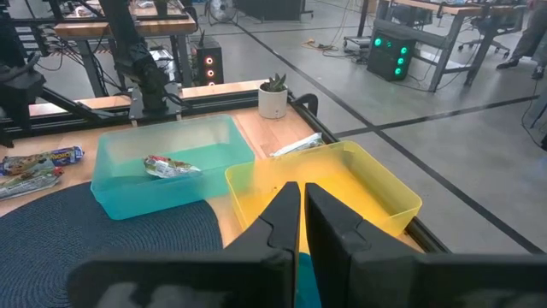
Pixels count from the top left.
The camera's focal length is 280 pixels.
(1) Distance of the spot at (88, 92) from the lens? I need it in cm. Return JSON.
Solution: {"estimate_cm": 254.4}
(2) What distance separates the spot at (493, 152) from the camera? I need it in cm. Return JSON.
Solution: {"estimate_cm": 217.8}
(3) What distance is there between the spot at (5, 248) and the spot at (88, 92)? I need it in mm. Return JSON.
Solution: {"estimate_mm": 2629}
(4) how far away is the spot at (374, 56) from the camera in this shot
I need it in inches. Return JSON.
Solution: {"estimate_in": 140.1}
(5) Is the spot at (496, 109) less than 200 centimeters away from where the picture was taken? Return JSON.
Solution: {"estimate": false}
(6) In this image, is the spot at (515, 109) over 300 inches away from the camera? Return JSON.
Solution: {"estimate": false}
